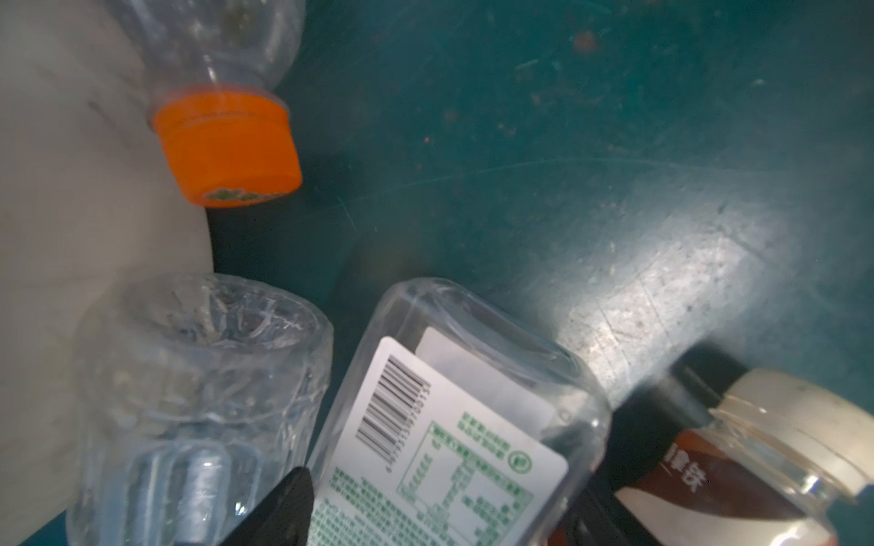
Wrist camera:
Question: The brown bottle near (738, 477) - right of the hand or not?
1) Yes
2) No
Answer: 1

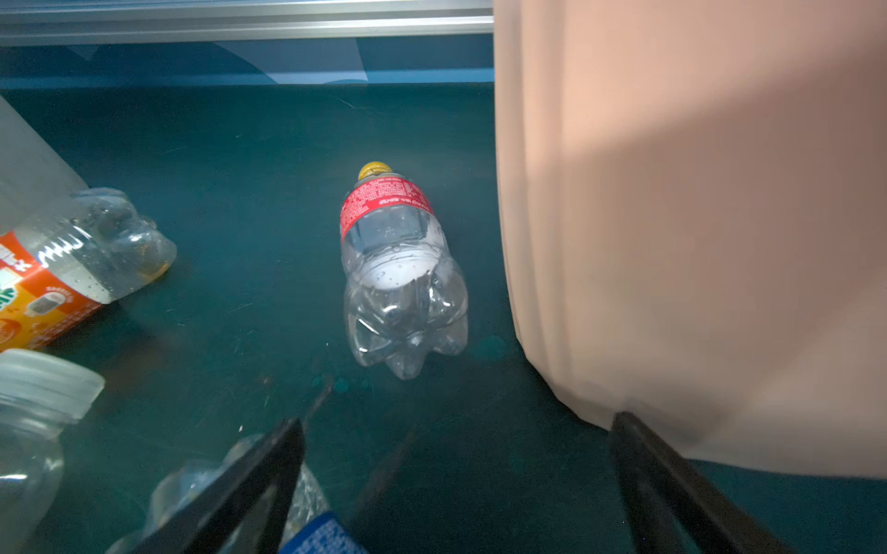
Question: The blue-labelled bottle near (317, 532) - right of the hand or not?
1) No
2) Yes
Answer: 1

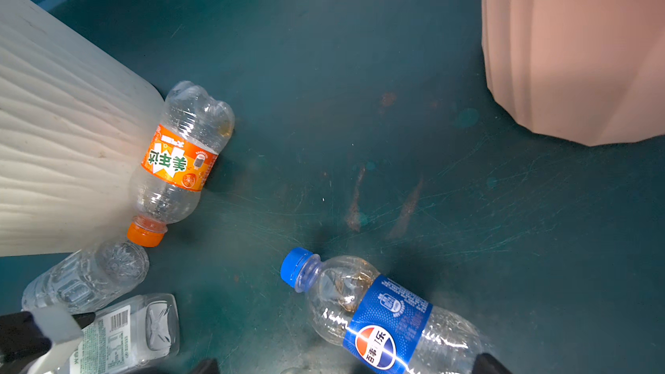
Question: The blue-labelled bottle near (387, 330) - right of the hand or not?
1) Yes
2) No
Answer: 1

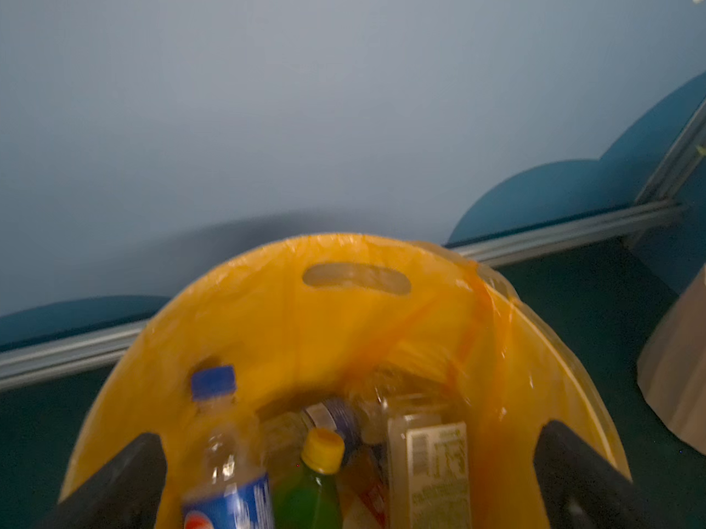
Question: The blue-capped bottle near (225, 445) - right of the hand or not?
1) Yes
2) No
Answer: 2

